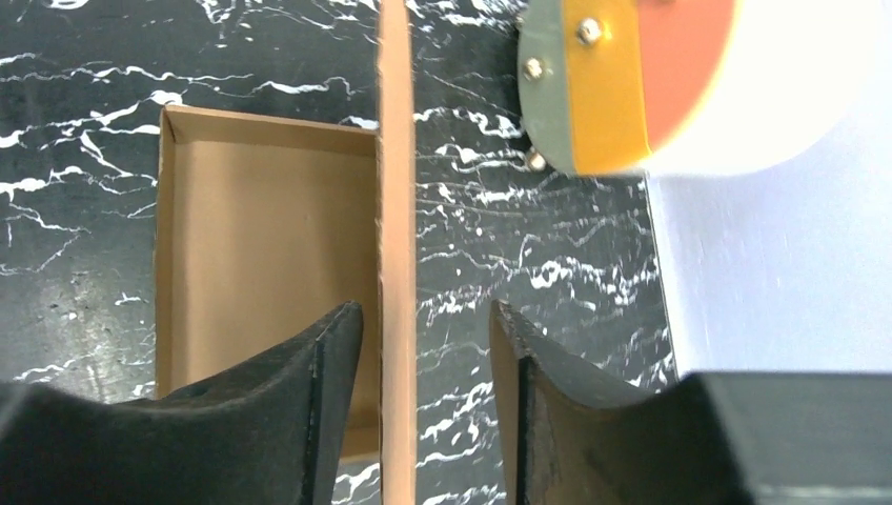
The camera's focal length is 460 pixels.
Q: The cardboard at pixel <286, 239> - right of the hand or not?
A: No
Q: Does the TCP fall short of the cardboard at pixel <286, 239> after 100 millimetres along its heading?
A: Yes
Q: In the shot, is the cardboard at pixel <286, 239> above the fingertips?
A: Yes
